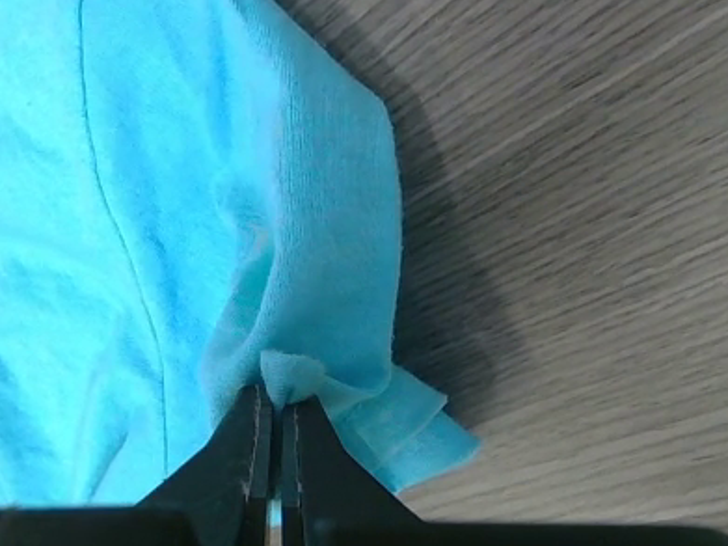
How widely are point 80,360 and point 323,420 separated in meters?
0.14

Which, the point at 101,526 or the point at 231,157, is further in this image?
the point at 231,157

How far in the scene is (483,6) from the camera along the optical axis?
0.16 m

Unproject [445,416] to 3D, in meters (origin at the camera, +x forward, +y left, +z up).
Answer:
(0.182, -0.020, -0.036)

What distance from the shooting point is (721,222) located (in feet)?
0.48

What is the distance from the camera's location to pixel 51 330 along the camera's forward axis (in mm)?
238

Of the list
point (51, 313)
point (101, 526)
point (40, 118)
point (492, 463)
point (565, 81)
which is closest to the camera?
point (101, 526)

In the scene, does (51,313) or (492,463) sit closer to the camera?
(492,463)

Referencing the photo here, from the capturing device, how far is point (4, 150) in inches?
8.61

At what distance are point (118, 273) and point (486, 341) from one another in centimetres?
11.3

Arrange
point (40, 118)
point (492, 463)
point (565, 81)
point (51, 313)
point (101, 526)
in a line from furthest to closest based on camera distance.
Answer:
1. point (51, 313)
2. point (40, 118)
3. point (492, 463)
4. point (565, 81)
5. point (101, 526)

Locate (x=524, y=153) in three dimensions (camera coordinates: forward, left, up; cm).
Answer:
(16.0, -3.4, 2.5)

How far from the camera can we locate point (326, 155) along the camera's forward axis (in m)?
0.16

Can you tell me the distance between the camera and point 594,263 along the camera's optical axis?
160mm

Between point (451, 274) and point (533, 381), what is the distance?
31 mm

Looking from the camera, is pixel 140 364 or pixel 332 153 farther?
pixel 140 364

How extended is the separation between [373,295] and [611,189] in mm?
54

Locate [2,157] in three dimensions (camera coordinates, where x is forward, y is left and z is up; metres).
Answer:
(0.220, 0.113, 0.036)

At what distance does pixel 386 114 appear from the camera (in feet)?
0.55

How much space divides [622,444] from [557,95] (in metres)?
0.08

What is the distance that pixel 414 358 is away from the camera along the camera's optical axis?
7.29 inches

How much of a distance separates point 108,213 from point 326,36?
8.3 centimetres

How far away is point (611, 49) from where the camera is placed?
0.486 feet
